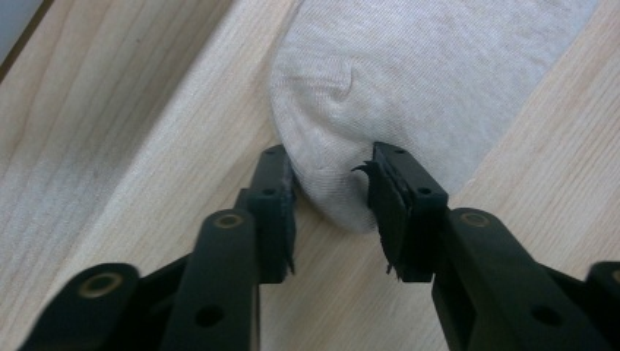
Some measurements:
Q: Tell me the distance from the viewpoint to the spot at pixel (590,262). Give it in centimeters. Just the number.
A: 12.4
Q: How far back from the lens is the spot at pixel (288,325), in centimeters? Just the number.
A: 11.5
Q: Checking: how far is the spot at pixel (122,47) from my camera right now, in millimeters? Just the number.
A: 100
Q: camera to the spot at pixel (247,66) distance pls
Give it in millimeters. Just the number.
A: 105
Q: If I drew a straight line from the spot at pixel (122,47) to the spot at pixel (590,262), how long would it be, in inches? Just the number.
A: 7.4
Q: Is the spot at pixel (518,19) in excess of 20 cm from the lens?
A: No.
